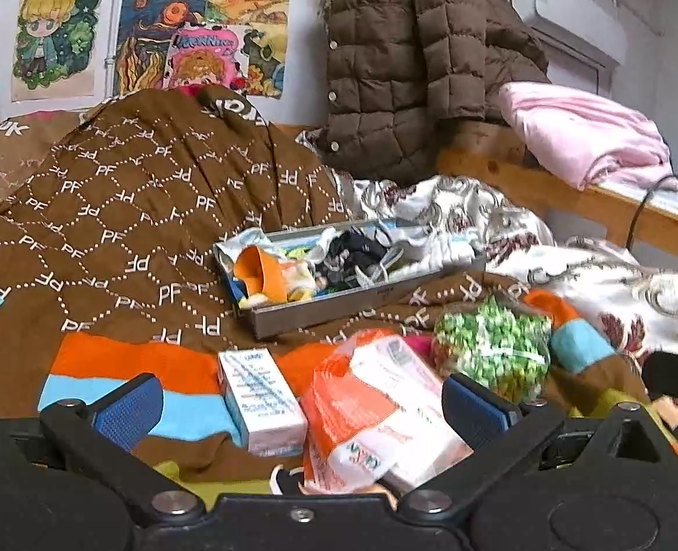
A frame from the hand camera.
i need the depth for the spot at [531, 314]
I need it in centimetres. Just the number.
46.6
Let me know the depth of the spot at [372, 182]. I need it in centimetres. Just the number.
100.9
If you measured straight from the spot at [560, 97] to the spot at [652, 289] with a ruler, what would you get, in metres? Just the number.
0.457
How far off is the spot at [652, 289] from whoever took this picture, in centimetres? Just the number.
44.1
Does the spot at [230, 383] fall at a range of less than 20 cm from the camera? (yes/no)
no
